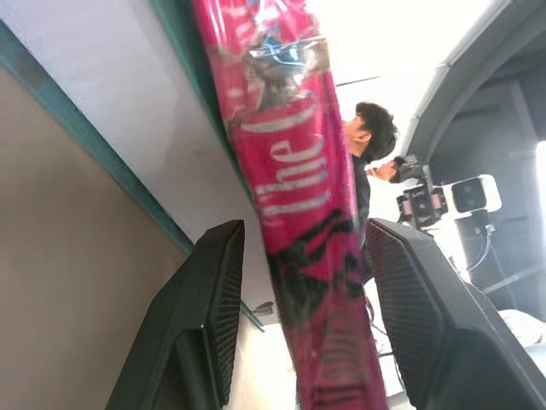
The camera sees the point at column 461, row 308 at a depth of 6.1 cm.
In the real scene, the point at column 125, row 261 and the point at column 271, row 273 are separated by 3.8 cm, point to point.
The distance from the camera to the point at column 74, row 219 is 7.5 cm.
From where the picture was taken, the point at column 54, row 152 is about 7.4 cm away.
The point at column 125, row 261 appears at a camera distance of 8.7 cm.
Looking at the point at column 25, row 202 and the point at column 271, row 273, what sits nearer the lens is the point at column 25, row 202.
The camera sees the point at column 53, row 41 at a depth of 6.6 cm.
